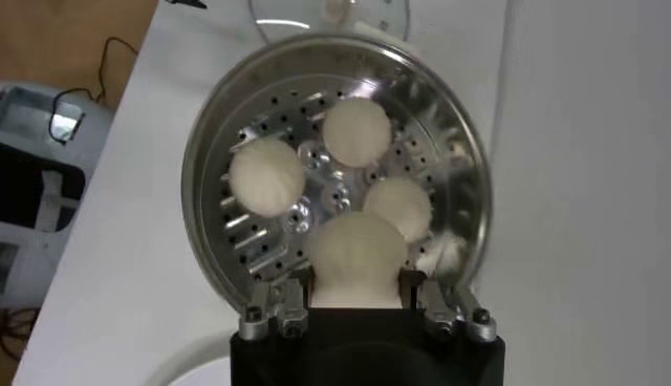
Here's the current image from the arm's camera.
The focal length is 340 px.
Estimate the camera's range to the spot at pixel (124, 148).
46.7 cm
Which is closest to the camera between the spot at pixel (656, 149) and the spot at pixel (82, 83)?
the spot at pixel (656, 149)
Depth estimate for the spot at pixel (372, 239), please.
24.1 cm
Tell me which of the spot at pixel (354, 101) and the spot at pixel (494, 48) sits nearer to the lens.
the spot at pixel (354, 101)
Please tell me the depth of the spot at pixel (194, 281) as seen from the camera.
46.2 cm
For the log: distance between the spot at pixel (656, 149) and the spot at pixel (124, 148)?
95.4 cm
